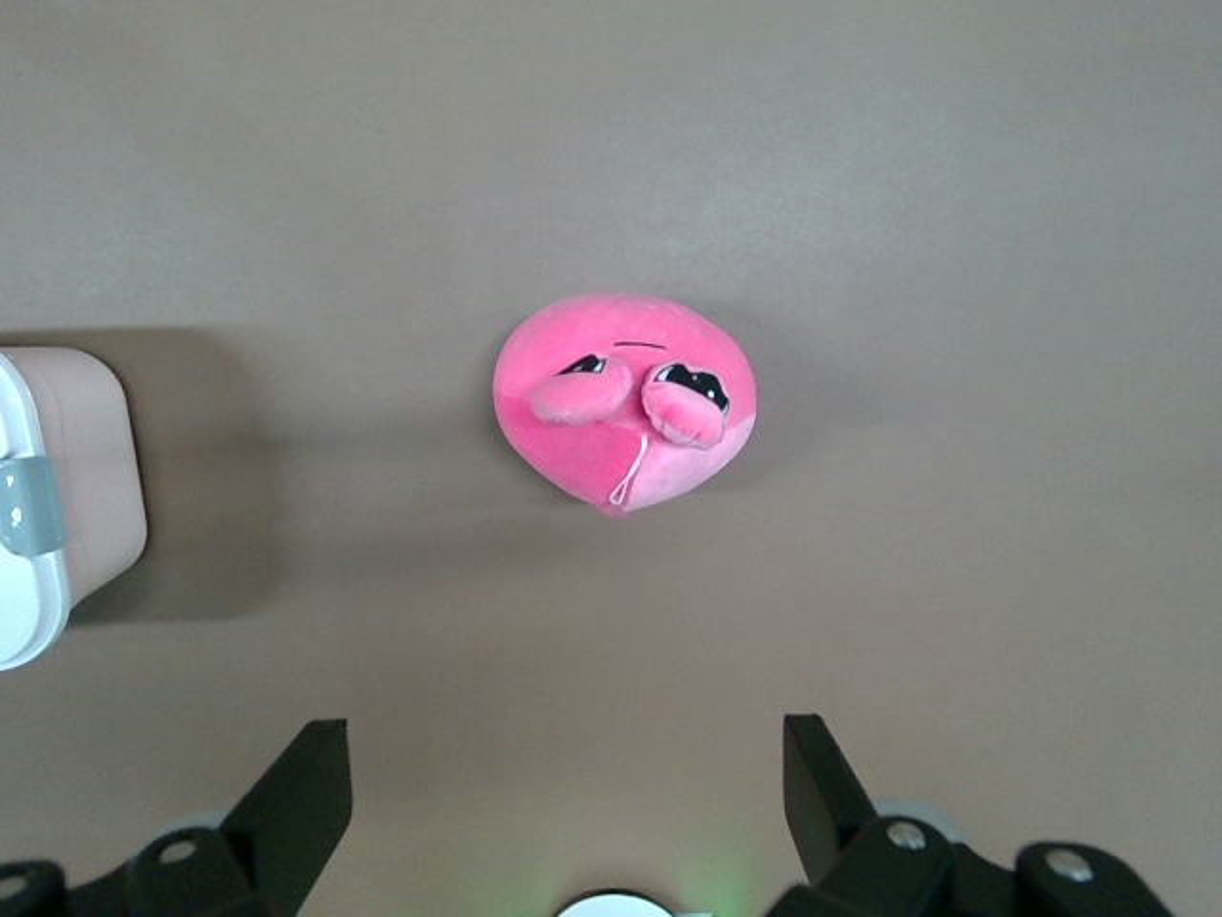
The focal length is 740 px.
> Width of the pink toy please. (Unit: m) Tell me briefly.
Roughly 0.161 m.
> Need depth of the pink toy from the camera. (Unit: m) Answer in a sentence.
It's 0.425 m away.
